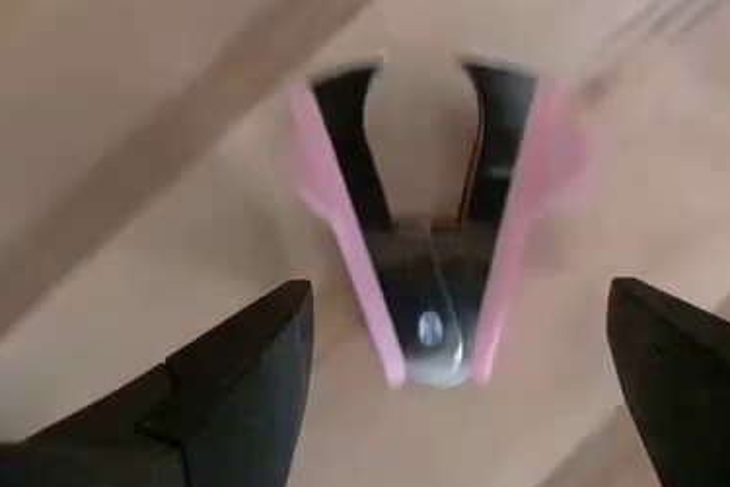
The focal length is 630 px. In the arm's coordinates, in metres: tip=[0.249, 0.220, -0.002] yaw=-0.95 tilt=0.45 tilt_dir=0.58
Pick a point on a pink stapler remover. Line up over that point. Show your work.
Pink stapler remover: pixel (435, 242)
Going straight down, the gripper lands at: (469, 299)
Gap right in the image ≈ -0.007 m
Gap up in the image ≈ 0.011 m
Image right, in the arm's axes = (cos(yaw), sin(yaw)) = (cos(-0.95), sin(-0.95)) = (0.582, -0.813)
Image up, in the arm's axes = (-sin(yaw), cos(yaw)) = (0.813, 0.582)
Move = gap right × image right + gap up × image up = -0.007 × (0.582, -0.813) + 0.011 × (0.813, 0.582) = (0.005, 0.012) m
Goal = tip + move = (0.249, 0.220) + (0.005, 0.012) = (0.254, 0.232) m
Distance to move = √(0.005² + 0.012²) = 0.013 m
Lined up before the move (within 0.02 m)? 0.013 < 0.02, so yes
